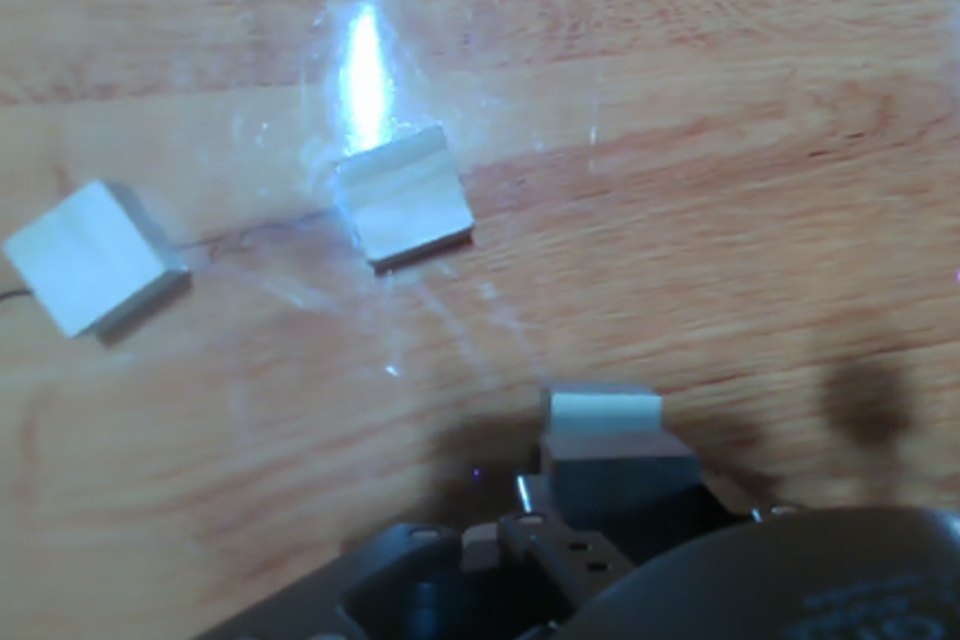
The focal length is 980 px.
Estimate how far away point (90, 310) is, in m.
0.253
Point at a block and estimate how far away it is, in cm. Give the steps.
Pixel: (92, 255)
Edge pixels: (59, 206), (132, 311)
Span in the image = sqrt((132 - 59)^2 + (311 - 206)^2) = 128 px
Actual span: about 3.3 cm
Depth = focal length * actual span / span in the image = 980 * 3.3 / 128 = 25.3 cm
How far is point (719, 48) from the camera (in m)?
0.291
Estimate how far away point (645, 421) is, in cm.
25.8
